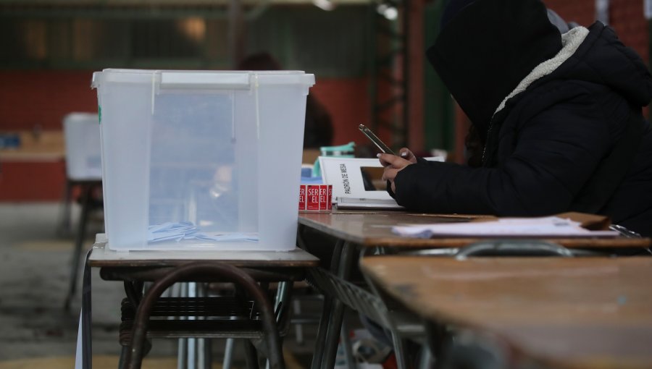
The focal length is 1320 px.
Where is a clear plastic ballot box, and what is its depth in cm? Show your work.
Position in the image: (201, 158)
Edges: (103, 158), (301, 156)
Span in pixels = √((301 - 103)² + (158 - 156)²) = 198 px
True span ≈ 41.7 cm
Depth = focal length × true span / span in pixels = 1320 × 41.7 / 198 = 278.0 cm
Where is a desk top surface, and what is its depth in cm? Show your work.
Position in the image: (195, 255)
Edges: (90, 255), (316, 260)
Span in pixels = √((316 - 90)² + (260 - 255)²) = 226 px
True span ≈ 46.3 cm
Depth = focal length × true span / span in pixels = 1320 × 46.3 / 226 = 270.4 cm
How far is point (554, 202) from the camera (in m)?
2.790
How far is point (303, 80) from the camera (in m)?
2.741
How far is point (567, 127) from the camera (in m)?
2.796
